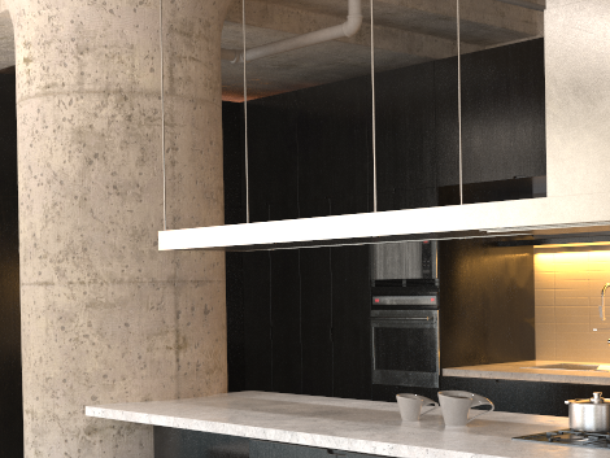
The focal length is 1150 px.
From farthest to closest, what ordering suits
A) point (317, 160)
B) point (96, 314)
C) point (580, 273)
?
1. point (317, 160)
2. point (580, 273)
3. point (96, 314)

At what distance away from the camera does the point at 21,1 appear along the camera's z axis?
20.0 feet

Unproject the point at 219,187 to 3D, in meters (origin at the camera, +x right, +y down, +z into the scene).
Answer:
(-0.45, -0.22, 6.31)

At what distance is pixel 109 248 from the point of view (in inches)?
231

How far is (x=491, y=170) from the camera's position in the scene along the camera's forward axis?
732 centimetres

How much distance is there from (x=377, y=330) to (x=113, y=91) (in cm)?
301

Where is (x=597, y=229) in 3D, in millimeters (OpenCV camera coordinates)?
(1020, -2, 3952)

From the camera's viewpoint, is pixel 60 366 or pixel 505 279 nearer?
pixel 60 366

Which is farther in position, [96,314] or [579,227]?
[96,314]

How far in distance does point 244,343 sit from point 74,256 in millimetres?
3608

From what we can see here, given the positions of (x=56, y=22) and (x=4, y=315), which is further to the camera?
(x=4, y=315)

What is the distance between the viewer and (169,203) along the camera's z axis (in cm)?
596

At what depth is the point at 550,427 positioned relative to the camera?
4325 mm

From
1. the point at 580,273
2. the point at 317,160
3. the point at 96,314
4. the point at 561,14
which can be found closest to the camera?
the point at 561,14

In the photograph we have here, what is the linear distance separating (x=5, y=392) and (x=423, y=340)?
9.47 ft

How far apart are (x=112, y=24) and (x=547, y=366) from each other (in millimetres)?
3709

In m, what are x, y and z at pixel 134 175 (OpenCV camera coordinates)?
(-0.85, -0.26, 5.90)

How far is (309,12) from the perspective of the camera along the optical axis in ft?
25.2

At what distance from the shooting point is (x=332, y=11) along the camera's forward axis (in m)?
7.65

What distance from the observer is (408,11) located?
25.1 feet

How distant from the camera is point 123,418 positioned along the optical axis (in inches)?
213

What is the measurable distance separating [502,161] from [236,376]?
316cm

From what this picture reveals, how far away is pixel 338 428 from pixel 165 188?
6.40ft
